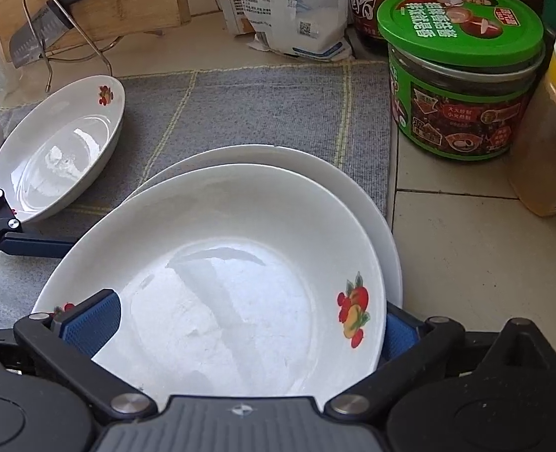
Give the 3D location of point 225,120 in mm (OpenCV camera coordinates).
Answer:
(-40, -83, 283)

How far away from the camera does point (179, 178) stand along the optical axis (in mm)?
169

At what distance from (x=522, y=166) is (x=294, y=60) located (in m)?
0.210

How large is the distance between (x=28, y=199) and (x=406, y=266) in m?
0.327

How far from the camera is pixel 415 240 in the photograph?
19.8cm

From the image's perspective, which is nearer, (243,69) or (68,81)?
(243,69)

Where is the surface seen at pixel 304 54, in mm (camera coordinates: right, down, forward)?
(24, -140, 284)

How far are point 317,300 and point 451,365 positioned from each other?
69 millimetres

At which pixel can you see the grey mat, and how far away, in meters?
(244,100), 0.289 meters

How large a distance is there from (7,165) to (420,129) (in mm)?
387

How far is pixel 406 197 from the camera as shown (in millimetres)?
212

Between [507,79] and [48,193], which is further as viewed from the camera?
[48,193]

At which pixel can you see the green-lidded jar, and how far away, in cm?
(461, 71), 15.5 cm

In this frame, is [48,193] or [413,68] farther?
[48,193]

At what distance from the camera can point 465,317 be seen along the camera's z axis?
170 millimetres

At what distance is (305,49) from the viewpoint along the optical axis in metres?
0.277

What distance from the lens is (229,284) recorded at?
166mm

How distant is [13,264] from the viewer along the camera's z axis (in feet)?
0.879

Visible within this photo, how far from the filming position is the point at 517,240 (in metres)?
0.181
